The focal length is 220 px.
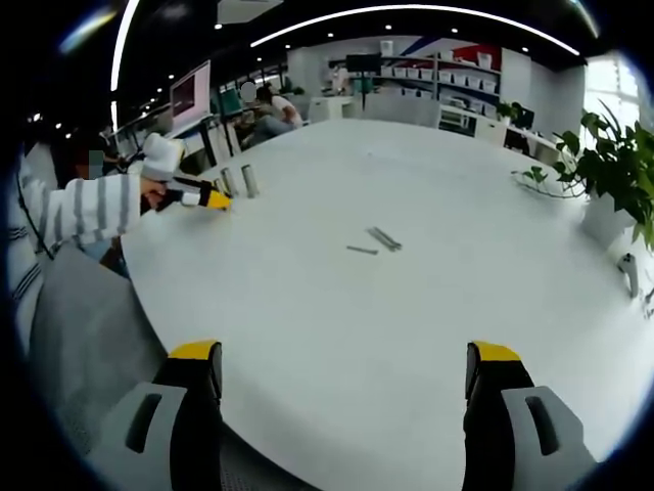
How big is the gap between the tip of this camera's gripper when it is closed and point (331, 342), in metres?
0.060

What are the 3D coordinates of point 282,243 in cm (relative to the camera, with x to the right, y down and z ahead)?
(-7.4, -0.8, 28.5)

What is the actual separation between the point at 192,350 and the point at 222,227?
306 mm

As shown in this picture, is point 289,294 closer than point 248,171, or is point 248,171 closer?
point 289,294

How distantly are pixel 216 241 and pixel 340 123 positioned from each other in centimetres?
90.3

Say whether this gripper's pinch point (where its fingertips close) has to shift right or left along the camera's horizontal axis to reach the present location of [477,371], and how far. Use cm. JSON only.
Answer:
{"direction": "right", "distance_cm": 4.9}

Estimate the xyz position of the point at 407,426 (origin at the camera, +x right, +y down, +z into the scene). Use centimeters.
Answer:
(5.3, 13.4, 11.9)

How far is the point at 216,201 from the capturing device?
1.100 ft

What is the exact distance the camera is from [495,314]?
0.587 ft

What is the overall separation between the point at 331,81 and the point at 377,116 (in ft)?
14.432

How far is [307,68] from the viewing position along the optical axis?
3911 mm

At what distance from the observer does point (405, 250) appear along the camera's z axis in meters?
0.260

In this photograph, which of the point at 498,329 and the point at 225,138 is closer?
the point at 498,329

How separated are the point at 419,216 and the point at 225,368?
0.319m

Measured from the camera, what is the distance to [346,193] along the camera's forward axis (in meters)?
0.376

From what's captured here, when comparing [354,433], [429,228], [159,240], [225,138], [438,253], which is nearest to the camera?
[354,433]

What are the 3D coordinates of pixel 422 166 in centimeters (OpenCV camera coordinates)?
(20.4, -20.1, 46.7)

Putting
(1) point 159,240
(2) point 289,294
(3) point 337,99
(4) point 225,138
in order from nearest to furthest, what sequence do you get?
(2) point 289,294
(1) point 159,240
(4) point 225,138
(3) point 337,99

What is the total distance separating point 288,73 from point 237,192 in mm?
5742

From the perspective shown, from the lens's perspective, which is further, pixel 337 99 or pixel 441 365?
pixel 337 99

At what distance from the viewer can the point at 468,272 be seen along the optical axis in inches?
8.84

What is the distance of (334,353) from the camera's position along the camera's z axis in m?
0.173

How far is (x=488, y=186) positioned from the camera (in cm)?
39.1

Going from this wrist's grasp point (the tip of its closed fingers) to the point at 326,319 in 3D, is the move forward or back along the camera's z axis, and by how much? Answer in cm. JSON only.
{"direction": "forward", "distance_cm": 7.3}

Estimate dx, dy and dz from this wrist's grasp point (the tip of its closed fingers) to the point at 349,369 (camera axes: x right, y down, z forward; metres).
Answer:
(0.006, 0.037, 0.035)

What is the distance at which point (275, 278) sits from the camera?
240 millimetres

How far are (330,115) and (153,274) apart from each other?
3544 mm
